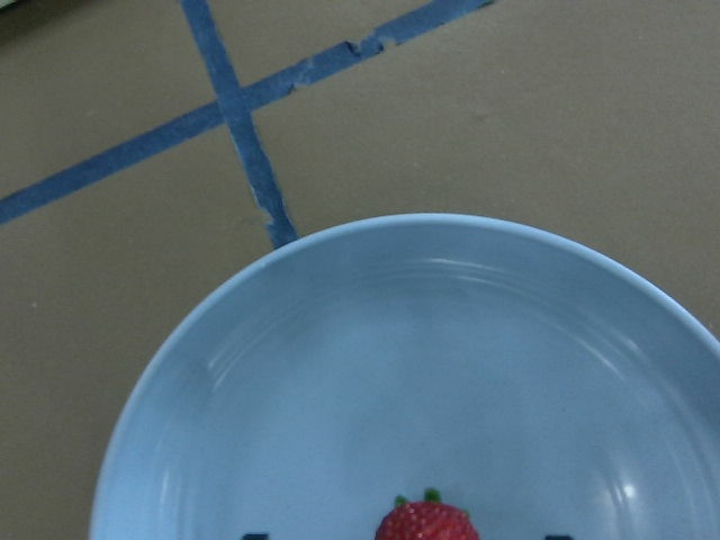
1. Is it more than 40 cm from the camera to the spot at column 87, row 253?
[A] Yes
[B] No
[B] No
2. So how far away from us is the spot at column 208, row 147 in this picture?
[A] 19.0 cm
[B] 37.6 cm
[A] 19.0 cm
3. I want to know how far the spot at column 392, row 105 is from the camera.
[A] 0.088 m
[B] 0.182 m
[B] 0.182 m
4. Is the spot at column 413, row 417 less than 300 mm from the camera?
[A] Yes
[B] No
[A] Yes
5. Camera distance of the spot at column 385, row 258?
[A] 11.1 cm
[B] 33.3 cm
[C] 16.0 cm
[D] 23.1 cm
[C] 16.0 cm
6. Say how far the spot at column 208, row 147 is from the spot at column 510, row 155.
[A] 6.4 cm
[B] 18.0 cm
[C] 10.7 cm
[C] 10.7 cm
